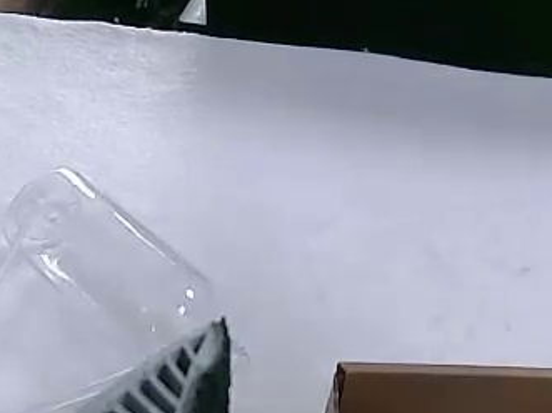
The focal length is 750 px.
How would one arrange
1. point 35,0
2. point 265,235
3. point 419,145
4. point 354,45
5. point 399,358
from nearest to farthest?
point 399,358
point 265,235
point 419,145
point 354,45
point 35,0

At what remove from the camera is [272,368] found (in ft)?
0.928

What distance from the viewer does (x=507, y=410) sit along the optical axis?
24.1 cm

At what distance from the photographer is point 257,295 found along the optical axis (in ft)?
1.015

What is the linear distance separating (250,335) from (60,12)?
1.088 metres

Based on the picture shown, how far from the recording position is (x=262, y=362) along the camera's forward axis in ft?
0.935

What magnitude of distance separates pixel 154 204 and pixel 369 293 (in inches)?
4.17

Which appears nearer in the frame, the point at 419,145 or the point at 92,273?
the point at 92,273

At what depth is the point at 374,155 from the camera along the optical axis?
1.274ft

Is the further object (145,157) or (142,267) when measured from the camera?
(145,157)

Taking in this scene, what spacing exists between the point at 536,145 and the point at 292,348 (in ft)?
0.662

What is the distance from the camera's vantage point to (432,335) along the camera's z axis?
0.994 feet

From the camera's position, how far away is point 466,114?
1.400 feet

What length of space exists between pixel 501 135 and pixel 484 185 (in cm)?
4.9

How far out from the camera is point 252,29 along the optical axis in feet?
1.954

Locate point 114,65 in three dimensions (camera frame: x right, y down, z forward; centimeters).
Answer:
(-9.1, -8.0, 42.5)

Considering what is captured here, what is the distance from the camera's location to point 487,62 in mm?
575

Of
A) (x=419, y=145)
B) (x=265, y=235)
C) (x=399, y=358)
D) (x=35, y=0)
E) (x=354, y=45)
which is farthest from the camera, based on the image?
(x=35, y=0)

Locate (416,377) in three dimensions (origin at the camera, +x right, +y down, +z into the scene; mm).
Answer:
(43, 52, 229)

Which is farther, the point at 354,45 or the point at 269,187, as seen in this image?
the point at 354,45

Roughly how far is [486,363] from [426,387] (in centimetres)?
7.3

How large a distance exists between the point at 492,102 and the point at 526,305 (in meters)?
0.159

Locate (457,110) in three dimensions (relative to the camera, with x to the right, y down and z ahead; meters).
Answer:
(0.104, -0.055, 0.427)
